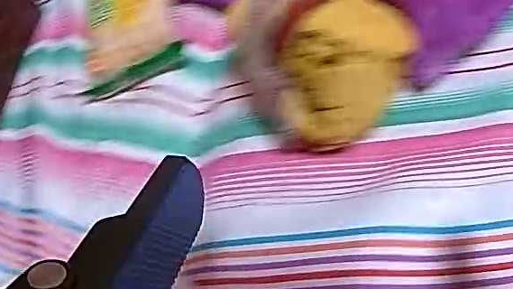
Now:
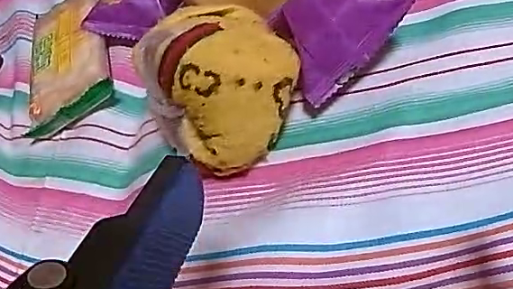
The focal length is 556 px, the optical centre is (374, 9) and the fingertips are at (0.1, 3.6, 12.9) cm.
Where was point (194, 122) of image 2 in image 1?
[307, 92]
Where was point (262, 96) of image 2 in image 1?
[377, 69]
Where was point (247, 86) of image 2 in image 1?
[368, 58]
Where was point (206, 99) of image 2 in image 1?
[326, 70]
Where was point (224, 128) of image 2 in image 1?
[345, 101]
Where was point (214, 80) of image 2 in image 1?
[333, 50]
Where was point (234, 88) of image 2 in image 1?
[357, 60]
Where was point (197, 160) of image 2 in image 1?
[295, 135]
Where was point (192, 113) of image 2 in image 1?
[306, 83]
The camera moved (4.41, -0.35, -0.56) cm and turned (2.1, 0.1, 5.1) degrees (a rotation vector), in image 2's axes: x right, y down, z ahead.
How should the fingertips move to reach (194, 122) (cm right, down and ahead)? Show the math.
In image 1: (307, 92)
Lens distortion: large, but it has little effect on this depth
Without the rotation = (307, 92) rotated by (-2.1, -0.1, -5.1) degrees = (314, 119)
Disparity in x = 314 − 194 = 120 px
Pixels from centre = 314 − 374 = -60 px
Depth = (focal length × move right − pixels from centre × move ahead) / disparity = (556 × 4.41 − (-60) × (-0.56)) / 120 = (2451.96 − 33.6) / 120 = 2418.36 / 120 = 20.2 cm
Right of the camera ≈ -6.9 cm
Down from the camera ≈ 4.3 cm
From the fingertips = (right, down, depth) − fingertips = (-6.9, 4.3, 20.2) − (0.1, 3.6, 12.9) = (-7.0, 0.7, 7.3) cm
Is that point where the fingertips would close? no
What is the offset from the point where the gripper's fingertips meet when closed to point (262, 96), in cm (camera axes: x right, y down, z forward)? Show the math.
In image 1: (377, 69)
Lens distortion: small
Without the rotation = (377, 69) rotated by (-2.1, -0.1, -5.1) degrees = (382, 89)
Disparity in x = 382 − 262 = 120 px
Pixels from centre = 382 − 374 = 8 px
Depth = (focal length × move right − pixels from centre × move ahead) / disparity = (556 × 4.41 − 8 × (-0.56)) / 120 = (2451.96 − (-4.48)) / 120 = 2456.44 / 120 = 20.5 cm
Right of the camera = (x − centre x) × depth / focal length = (262 − 374) × 20.5 / 556 = -4.1 cm
Down from the camera = (y − centre y) × depth / focal length = (96 − 9) × 20.5 / 556 = 3.2 cm
From the fingertips = (right, down, depth) − fingertips = (-4.1, 3.2, 20.5) − (0.1, 3.6, 12.9) = (-4.2, -0.4, 7.6) cm
Is that point where the fingertips would close? no
